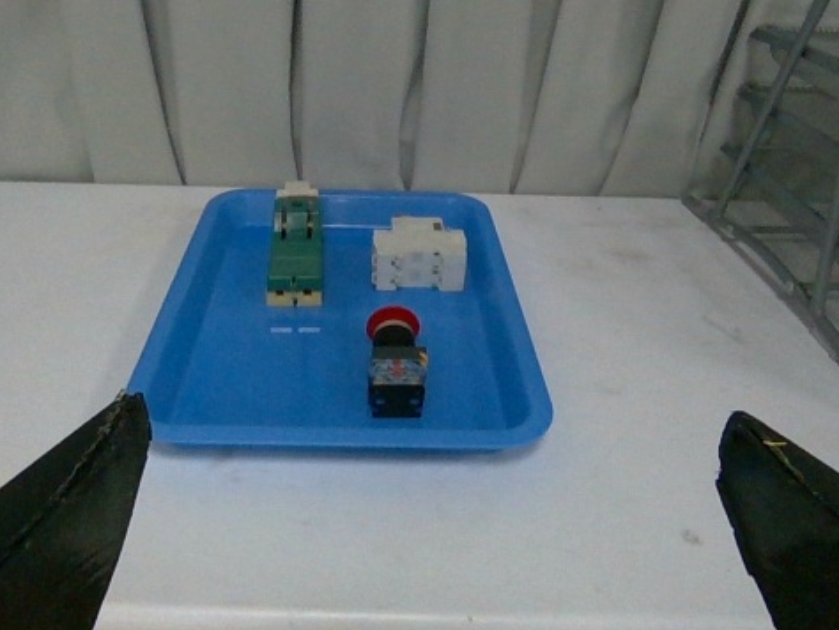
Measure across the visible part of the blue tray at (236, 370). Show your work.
True span ≈ 25.7 cm
Opposite edges: (157, 316), (524, 323)
Span in the image = √((524 − 157)² + (323 − 316)²) = 367 px
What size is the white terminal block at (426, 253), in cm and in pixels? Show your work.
True span ≈ 7.5 cm
Opposite edges: (374, 252), (466, 254)
Span in the image = √((466 − 374)² + (254 − 252)²) = 92 px
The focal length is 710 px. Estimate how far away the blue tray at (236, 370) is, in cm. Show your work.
Depth = focal length × true span / span in the image = 710 × 25.7 / 367 = 49.7 cm
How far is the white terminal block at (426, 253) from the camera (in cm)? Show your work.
Depth = focal length × true span / span in the image = 710 × 7.5 / 92 = 57.9 cm
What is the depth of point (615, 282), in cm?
60.7
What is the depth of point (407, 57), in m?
0.649
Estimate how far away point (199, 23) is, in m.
0.632
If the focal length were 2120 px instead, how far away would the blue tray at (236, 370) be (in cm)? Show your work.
Depth = focal length × true span / span in the image = 2120 × 25.7 / 367 = 148.5 cm
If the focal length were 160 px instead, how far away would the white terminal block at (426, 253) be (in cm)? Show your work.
Depth = focal length × true span / span in the image = 160 × 7.5 / 92 = 13.0 cm
